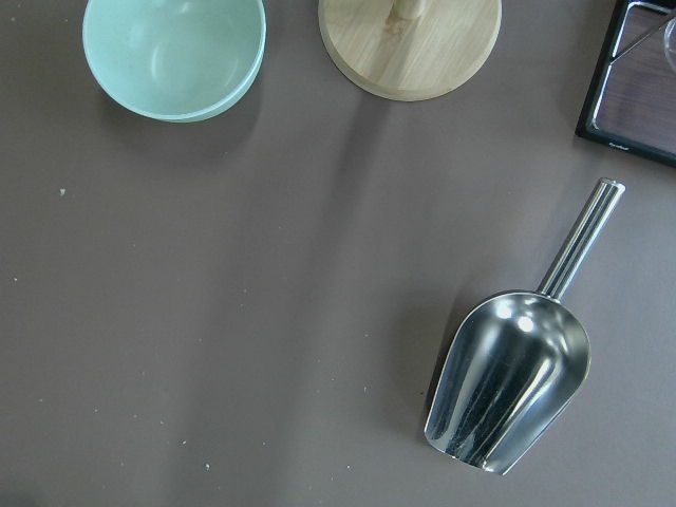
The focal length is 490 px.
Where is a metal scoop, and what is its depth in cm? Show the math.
Pixel: (518, 359)
Endpoints: (503, 294), (587, 367)
Size in pixels = √((587 - 503)² + (367 - 294)²) = 111 px
Real size ≈ 8.0 cm
Depth = focal length · real size / size in pixels = 490 · 8.0 / 111 = 35.3 cm
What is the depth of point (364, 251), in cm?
40.0
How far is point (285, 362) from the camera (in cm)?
39.7
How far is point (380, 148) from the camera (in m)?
0.405
